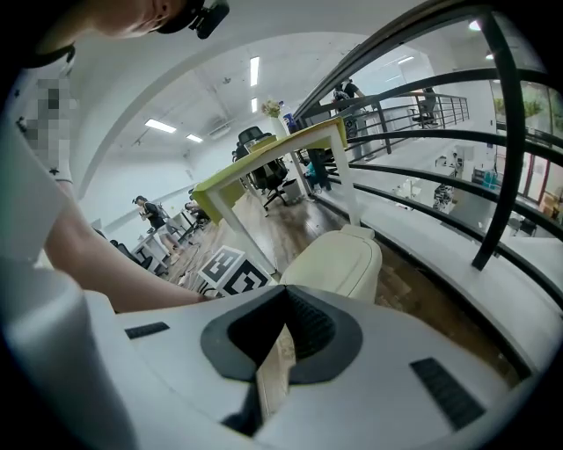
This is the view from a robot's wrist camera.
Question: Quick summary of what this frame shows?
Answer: A fisheye view of a bright, white-walled office beside a black-railed balcony, with a gripper in the foreground, a table with a yellow-green top, and a few people in the background.

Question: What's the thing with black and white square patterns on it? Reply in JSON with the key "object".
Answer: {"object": "fiducial marker cube"}

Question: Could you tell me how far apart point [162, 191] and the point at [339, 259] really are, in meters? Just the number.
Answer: 5.567

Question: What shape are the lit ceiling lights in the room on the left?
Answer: They're long, thin rectangles.

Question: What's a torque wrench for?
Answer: It tightens a bolt or nut to a set torque so it's neither too loose nor overtightened.

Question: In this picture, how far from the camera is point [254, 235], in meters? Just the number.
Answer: 1.647

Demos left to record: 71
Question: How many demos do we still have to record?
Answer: There are 71 demos left to record.

